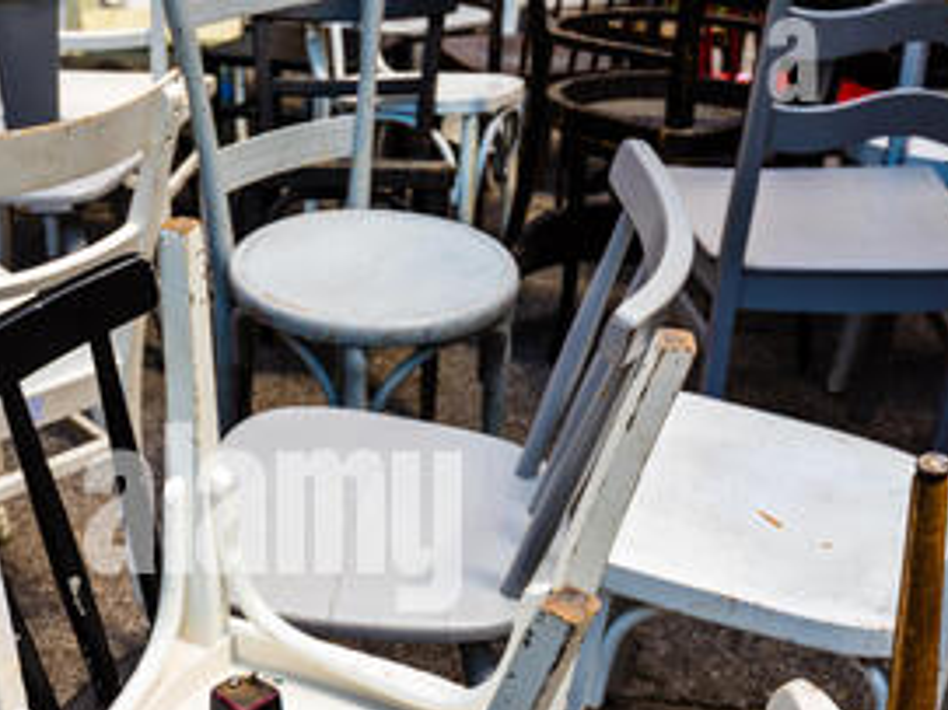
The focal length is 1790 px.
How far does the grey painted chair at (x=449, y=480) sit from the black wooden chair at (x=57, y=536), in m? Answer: 0.54 m
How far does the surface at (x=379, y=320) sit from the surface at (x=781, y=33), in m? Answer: 0.56 m
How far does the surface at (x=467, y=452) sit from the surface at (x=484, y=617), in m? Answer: 0.31 m
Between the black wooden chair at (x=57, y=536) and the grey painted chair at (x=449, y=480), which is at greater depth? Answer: The grey painted chair
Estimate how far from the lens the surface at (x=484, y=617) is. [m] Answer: 1.56 m
